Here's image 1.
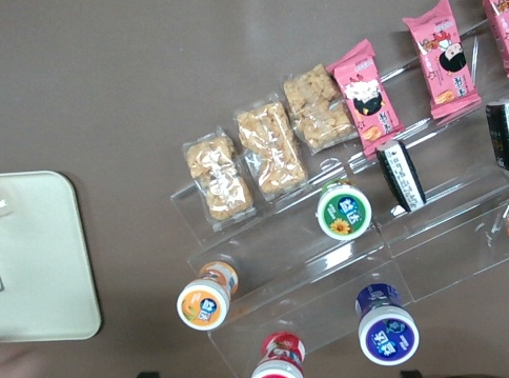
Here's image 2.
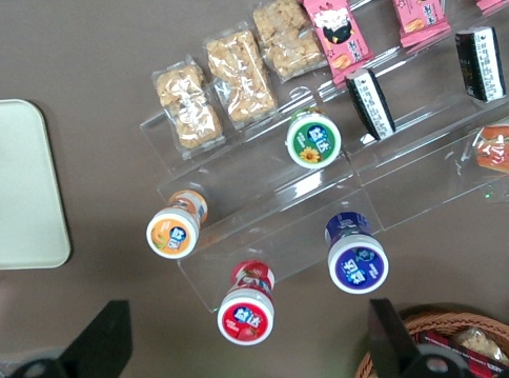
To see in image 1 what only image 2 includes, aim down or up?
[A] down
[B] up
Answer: [A] down
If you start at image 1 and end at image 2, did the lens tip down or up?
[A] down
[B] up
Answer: [A] down
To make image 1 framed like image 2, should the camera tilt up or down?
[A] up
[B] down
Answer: [B] down
